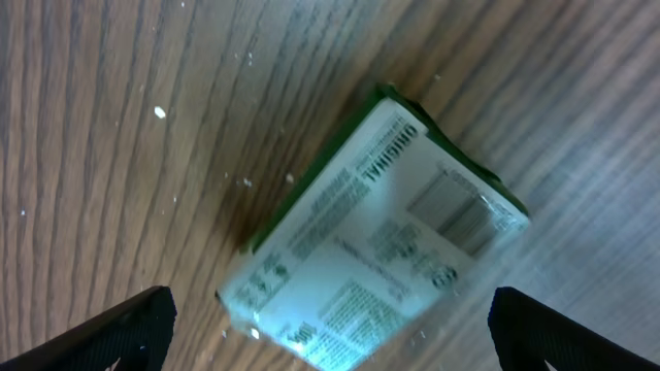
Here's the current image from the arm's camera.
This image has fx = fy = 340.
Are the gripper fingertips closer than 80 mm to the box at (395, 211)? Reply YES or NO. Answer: YES
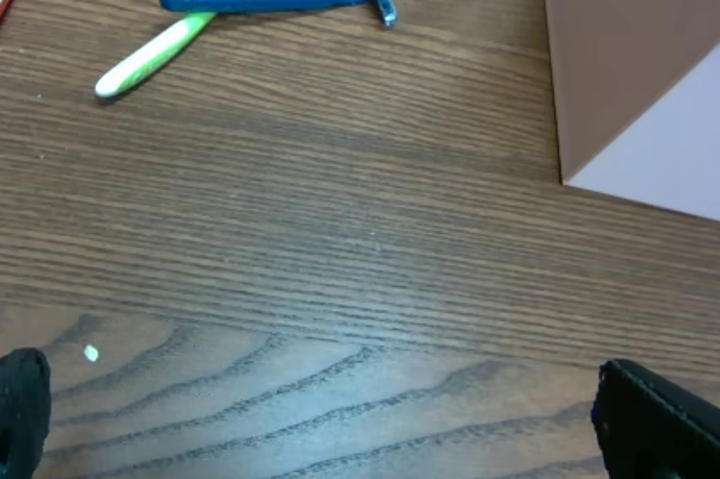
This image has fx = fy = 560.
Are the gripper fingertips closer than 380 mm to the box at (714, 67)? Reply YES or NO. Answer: YES
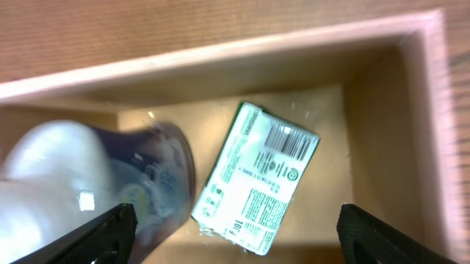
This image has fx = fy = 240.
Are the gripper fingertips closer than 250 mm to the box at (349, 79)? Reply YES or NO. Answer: YES
